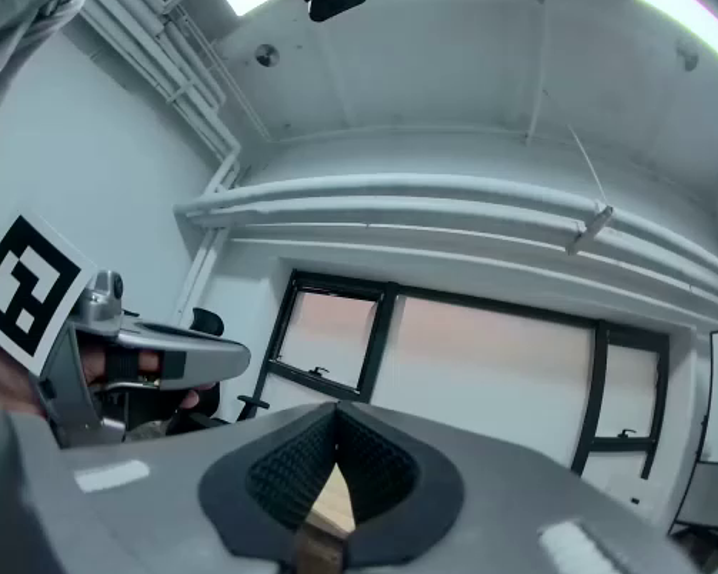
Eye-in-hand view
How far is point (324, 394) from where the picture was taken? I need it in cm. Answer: 150.9 cm
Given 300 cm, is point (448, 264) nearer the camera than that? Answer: yes
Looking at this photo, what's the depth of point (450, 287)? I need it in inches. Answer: 56.2 in
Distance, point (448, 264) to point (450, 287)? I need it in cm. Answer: 17.1 cm
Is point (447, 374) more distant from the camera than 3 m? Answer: no
